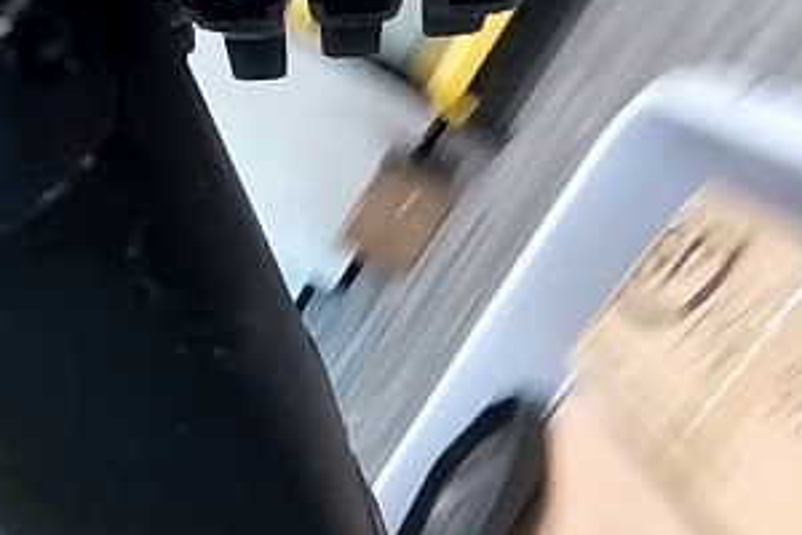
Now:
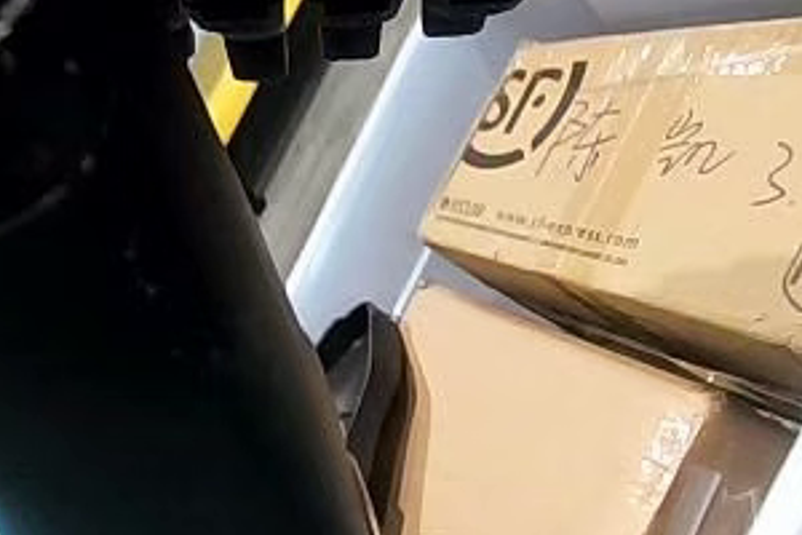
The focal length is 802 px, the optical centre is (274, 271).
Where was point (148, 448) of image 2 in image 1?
on the gripper
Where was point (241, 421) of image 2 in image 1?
on the gripper
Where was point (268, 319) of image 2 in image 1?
on the gripper
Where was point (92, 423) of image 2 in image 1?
on the gripper
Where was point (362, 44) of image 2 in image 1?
on the gripper
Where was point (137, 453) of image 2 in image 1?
on the gripper
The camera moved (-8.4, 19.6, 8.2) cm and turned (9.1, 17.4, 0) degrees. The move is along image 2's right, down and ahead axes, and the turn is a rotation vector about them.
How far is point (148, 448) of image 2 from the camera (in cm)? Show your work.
Match in image 1: it moves with the camera, so can't triangulate
Estimated depth ≈ 6.5 cm
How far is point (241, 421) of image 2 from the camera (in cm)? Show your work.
Match in image 1: it moves with the camera, so can't triangulate
Estimated depth ≈ 6.7 cm
